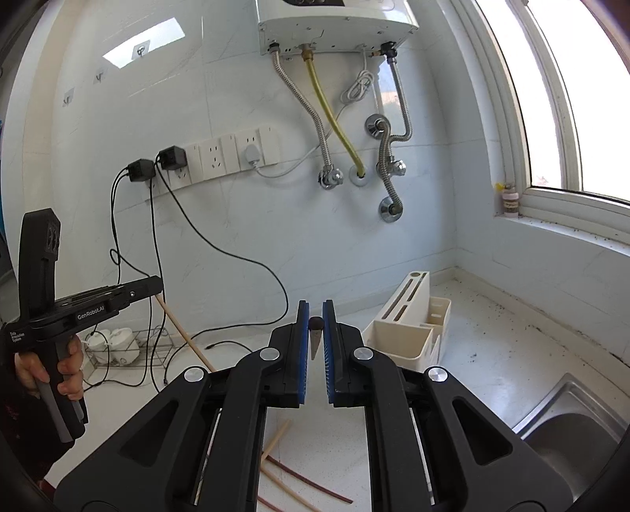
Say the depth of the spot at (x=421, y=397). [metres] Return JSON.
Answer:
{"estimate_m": 0.063}
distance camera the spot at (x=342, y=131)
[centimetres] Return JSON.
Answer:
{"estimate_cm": 50.8}
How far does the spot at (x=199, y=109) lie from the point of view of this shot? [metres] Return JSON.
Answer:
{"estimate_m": 0.444}
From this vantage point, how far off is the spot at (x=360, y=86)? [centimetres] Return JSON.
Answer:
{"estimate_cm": 44.8}
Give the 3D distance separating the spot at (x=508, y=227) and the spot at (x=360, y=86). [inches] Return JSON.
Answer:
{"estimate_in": 18.4}
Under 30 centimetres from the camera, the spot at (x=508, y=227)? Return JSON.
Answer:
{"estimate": false}
